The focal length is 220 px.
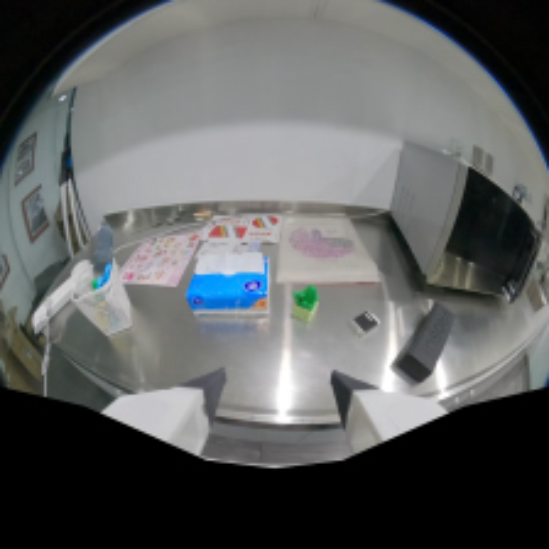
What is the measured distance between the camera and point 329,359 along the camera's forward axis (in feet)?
0.970

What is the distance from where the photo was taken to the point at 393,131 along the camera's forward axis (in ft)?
1.503

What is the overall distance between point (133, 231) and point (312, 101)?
712 mm

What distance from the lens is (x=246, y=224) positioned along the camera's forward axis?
616mm

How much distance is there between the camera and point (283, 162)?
57.8 cm

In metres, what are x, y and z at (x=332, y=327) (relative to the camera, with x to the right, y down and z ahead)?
(0.096, 0.085, 0.341)

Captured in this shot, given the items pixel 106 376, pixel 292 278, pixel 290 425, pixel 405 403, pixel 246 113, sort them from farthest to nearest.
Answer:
pixel 246 113 > pixel 292 278 > pixel 106 376 > pixel 290 425 > pixel 405 403

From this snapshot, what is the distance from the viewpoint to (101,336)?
302 mm

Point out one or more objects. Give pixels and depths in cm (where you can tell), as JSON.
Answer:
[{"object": "black glasses case", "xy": [425, 341]}, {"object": "blue tissue box", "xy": [229, 283], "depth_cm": 34.9}, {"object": "clear bottle", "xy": [101, 283]}, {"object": "steel table", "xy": [283, 368], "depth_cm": 28.6}, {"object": "microwave", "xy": [471, 231]}]

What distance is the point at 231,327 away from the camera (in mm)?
342

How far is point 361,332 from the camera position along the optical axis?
1.056ft

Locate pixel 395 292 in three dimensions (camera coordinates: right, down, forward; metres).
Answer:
(0.253, 0.035, 0.397)

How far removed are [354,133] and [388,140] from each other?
11.6 cm

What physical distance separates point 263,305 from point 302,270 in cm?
13.9

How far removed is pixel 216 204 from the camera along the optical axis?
66.4 centimetres

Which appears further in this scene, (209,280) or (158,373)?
(209,280)

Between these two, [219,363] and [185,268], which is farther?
[185,268]

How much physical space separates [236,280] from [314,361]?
7.07 inches
